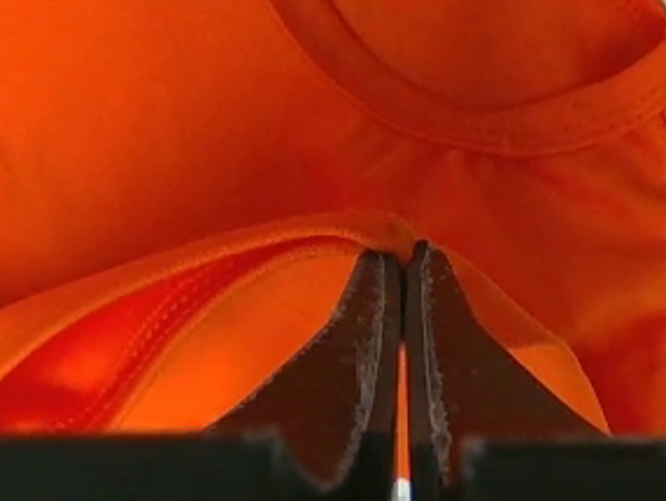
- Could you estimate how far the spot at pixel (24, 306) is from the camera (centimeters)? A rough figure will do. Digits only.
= 27
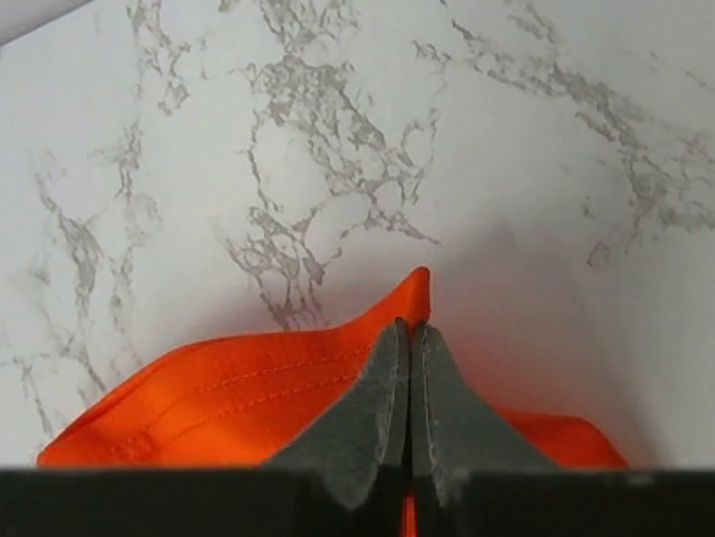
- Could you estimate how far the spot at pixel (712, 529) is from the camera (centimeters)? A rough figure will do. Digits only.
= 3
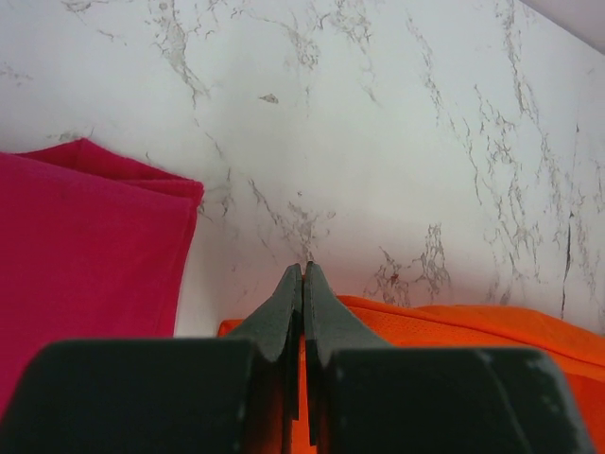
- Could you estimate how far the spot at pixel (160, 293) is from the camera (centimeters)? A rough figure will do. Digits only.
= 17
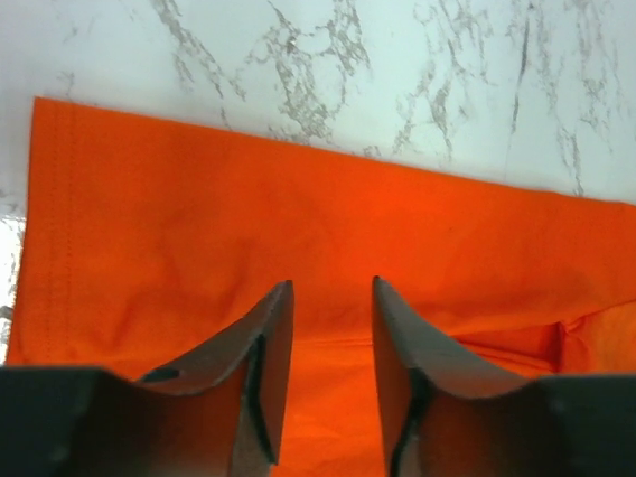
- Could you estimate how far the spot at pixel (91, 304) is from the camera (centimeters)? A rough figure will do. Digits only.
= 20
